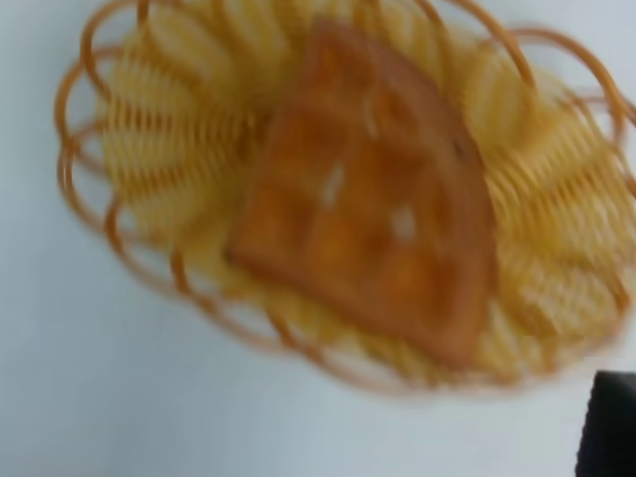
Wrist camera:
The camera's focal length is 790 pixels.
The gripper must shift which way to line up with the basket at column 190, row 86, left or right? Looks like left.
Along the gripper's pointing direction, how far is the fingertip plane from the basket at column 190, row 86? The basket at column 190, row 86 is 177 mm ahead.
